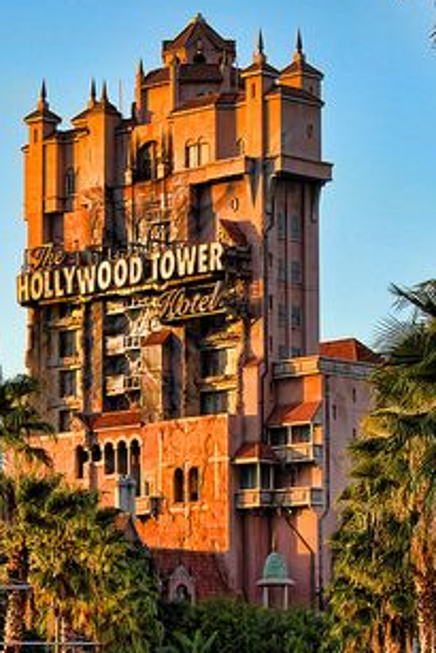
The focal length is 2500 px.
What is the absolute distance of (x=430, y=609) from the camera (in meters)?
60.7

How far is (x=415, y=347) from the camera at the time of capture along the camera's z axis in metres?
45.4

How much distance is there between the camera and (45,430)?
6313cm

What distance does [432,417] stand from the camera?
4592 centimetres

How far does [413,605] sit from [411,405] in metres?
25.1

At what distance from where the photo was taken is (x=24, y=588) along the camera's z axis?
202 feet

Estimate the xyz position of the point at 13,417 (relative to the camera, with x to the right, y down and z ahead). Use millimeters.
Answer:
(-4822, 2156, 58974)

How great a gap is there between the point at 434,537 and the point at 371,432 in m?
14.5

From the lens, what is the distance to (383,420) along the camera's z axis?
57.4m

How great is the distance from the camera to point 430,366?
44934 millimetres

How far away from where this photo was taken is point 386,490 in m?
62.5

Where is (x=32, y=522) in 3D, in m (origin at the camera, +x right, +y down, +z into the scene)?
(-5.41, 5.71, 72.87)

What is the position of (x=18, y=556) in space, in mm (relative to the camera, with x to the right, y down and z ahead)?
(-5637, 6473, 70254)

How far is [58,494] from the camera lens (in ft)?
259
